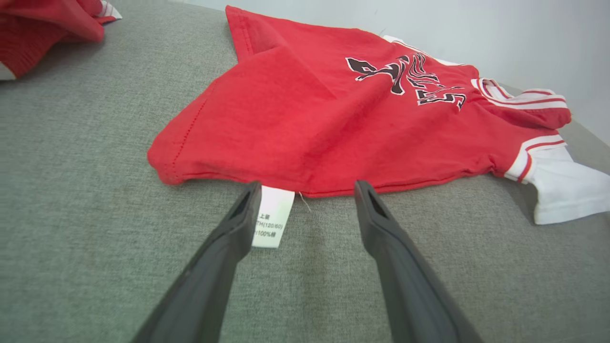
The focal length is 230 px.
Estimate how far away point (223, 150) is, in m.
0.12
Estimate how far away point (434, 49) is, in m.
0.59
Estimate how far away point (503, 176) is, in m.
0.20
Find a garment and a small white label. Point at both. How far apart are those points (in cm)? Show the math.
Garment: pixel (337, 108), depth ~ 17.6 cm
Small white label: pixel (276, 198), depth ~ 12.4 cm
Gap in the image plane ~ 7.2 cm
Depth gap = 17.6 - 12.4 = 5.2 cm
Distance = sqrt(gap in the image plane**2 + depth gap**2) = sqrt(7.2**2 + 5.2**2) = 8.9 cm
